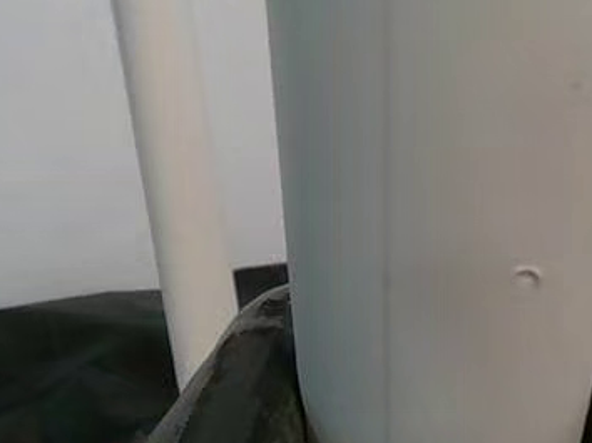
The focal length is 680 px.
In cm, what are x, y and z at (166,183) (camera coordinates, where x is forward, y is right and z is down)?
(33.2, -6.1, -1.8)

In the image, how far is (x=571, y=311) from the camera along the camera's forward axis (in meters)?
0.061

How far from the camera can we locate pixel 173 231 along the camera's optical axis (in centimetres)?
34.1

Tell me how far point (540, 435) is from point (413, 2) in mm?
42

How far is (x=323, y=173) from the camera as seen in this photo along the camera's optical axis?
6.1cm

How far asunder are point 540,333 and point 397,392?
14mm

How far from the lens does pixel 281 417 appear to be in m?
0.065

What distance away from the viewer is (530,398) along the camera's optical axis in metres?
0.062

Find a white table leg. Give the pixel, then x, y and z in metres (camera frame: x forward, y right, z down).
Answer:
(467,161), at (0.055, 0.014, -0.005)

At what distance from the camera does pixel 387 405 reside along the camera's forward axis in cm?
6.4

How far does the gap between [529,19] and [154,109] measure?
280 millimetres

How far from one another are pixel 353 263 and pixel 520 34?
24 mm

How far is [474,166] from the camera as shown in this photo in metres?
0.056

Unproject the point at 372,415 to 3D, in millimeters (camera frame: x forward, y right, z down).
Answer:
(65, 7, 19)

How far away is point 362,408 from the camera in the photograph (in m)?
0.066
